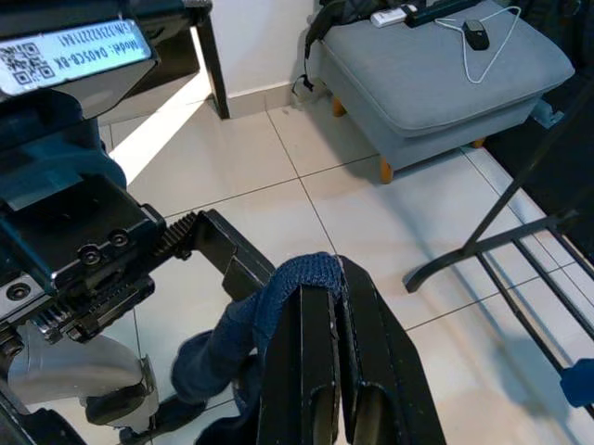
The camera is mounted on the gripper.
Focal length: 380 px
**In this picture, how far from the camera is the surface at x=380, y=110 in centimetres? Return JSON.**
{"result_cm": 89.9}

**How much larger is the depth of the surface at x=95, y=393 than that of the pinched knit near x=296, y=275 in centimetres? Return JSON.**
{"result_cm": 39.4}

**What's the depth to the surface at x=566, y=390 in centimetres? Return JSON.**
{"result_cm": 73.6}

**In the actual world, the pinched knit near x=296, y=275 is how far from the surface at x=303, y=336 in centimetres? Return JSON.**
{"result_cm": 1.7}

